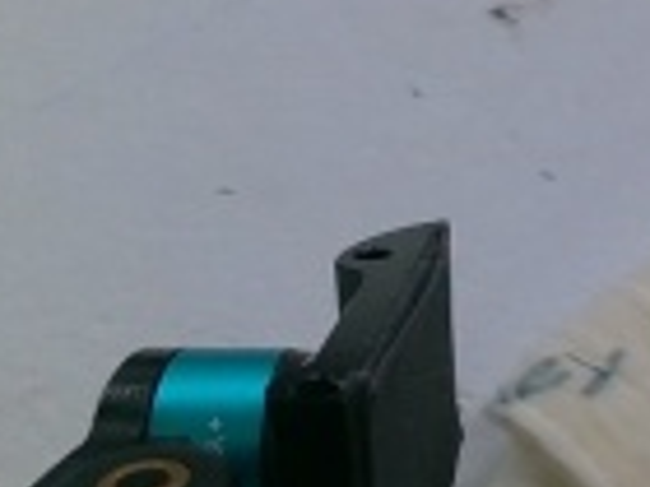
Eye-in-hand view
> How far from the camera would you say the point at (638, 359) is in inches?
4.7
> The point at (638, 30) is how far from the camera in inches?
7.6
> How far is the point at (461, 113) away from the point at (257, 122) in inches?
1.4
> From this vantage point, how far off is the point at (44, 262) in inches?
7.0
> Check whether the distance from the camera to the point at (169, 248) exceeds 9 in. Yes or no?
no
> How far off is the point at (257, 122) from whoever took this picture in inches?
7.5
